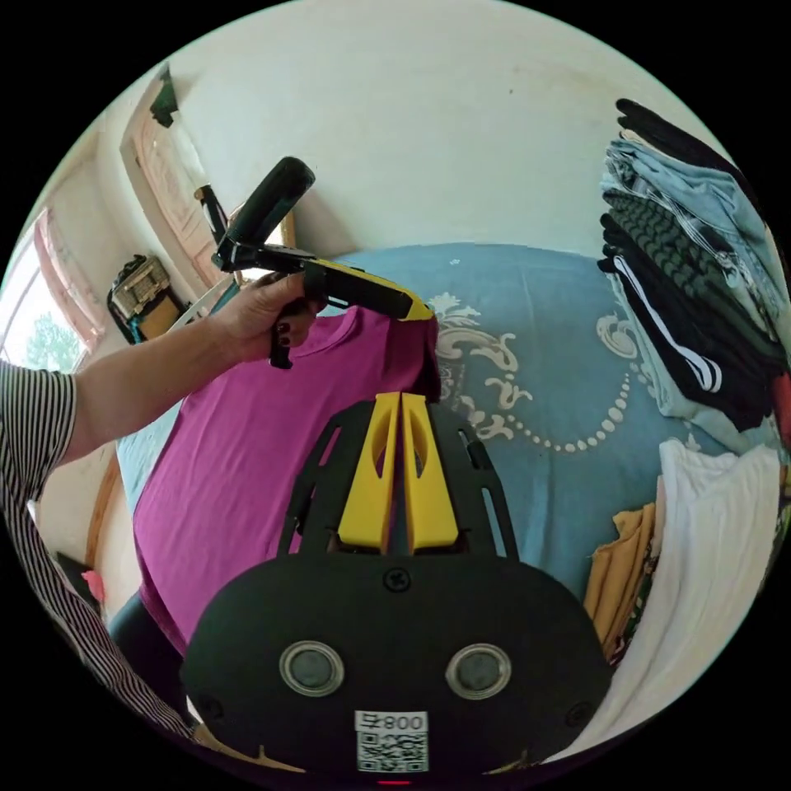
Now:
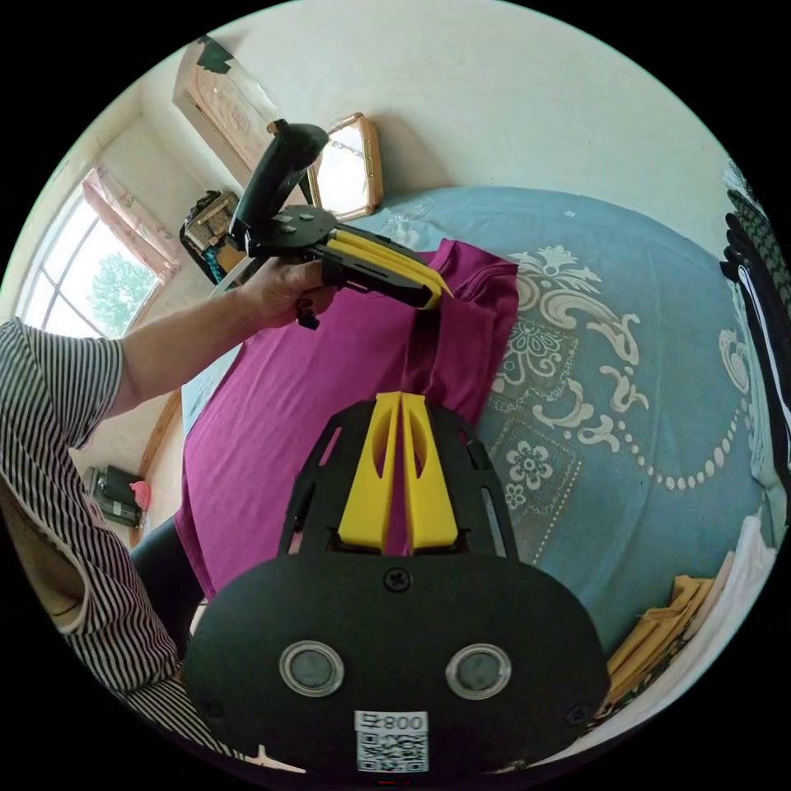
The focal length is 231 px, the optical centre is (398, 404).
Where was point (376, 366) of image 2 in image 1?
[306, 417]
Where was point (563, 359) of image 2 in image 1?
[455, 382]
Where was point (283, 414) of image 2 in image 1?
[229, 473]
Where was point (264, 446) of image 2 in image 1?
[215, 506]
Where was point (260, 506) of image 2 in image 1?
[223, 561]
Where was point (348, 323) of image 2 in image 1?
[277, 384]
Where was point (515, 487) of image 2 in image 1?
hidden
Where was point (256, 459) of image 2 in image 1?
[210, 519]
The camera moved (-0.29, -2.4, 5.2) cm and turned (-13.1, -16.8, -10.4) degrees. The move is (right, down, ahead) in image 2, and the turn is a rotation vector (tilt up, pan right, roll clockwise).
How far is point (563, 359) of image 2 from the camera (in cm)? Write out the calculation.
Same point in image 1: (455, 382)
Lens distortion: too large to triangulate
Depth ≈ 19.2 cm
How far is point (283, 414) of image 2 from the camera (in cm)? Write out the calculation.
Same point in image 1: (229, 473)
Lens distortion: too large to triangulate
Depth ≈ 31.1 cm
